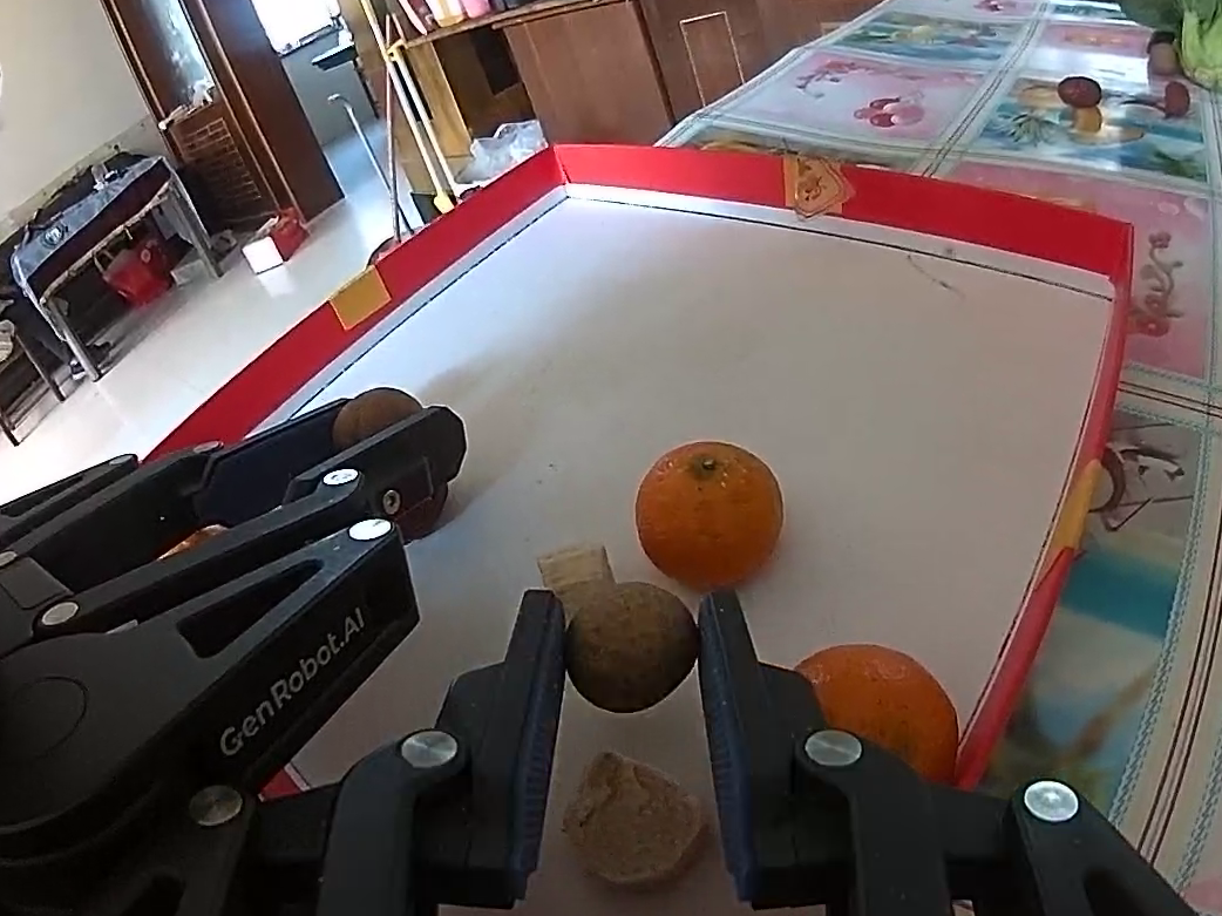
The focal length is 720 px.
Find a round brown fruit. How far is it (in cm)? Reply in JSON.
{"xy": [628, 633], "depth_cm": 11.3}
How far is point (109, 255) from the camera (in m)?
3.15
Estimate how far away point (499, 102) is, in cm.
200.1
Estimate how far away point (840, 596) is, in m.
0.15
